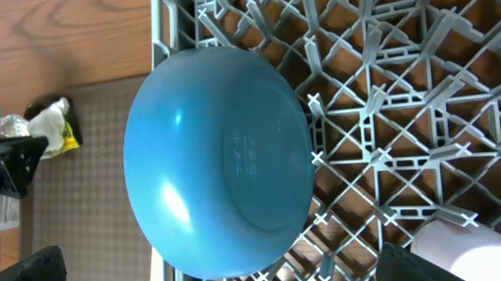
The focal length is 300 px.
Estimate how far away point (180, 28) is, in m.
0.382
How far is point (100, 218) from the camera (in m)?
0.461
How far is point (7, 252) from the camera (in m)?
0.537
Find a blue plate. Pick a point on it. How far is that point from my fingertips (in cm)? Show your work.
Where the fingertips would meet: pixel (222, 271), depth ≈ 9.5 cm
Blue plate: pixel (219, 167), depth ≈ 19.5 cm
Forward = object depth - fingertip depth = 19.5 - 9.5 = 10.0 cm
Right of the fingertips ≈ -0.2 cm
Down from the fingertips ≈ -3.0 cm
Distance = √(forward² + right² + down²) = √(10.0² + (-0.2)² + (-3.0)²) = 10.4 cm
